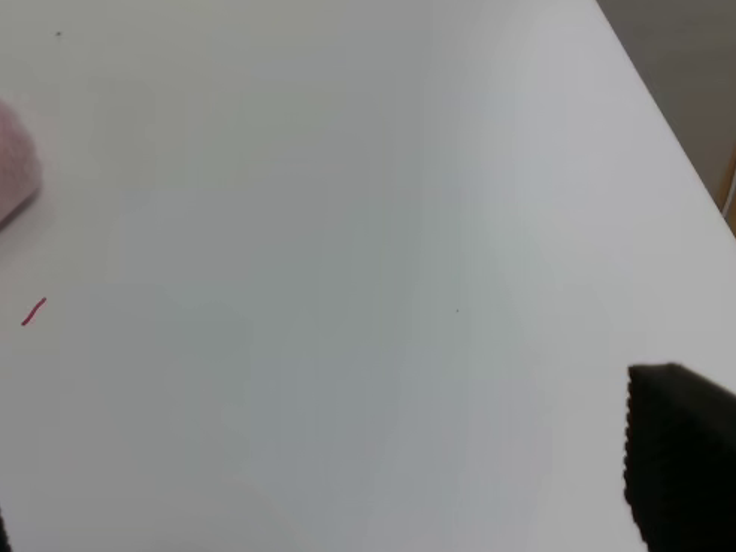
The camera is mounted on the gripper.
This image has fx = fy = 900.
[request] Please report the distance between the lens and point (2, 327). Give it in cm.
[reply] Around 37.2 centimeters.
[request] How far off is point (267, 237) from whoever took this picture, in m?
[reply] Around 0.390 meters.
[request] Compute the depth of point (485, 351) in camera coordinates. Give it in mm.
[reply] Around 349 millimeters.
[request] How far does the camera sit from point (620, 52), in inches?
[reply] Around 17.4 inches.
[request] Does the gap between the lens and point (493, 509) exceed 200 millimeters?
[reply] Yes.
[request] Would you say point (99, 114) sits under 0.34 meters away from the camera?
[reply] No.
